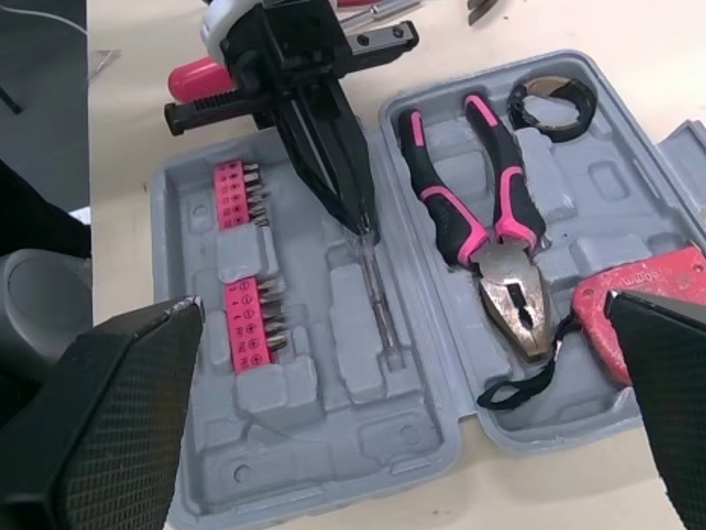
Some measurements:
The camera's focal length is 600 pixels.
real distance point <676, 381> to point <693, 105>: 29 centimeters
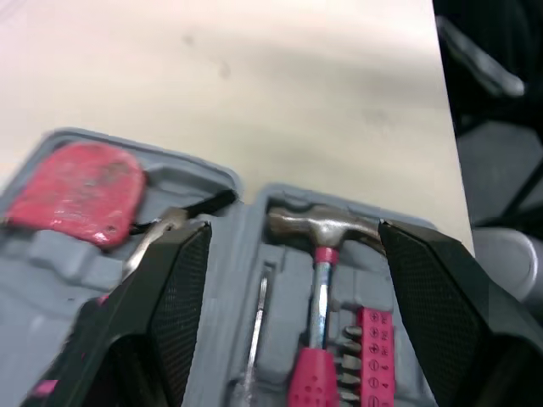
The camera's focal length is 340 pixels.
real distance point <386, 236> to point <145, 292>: 7 centimeters
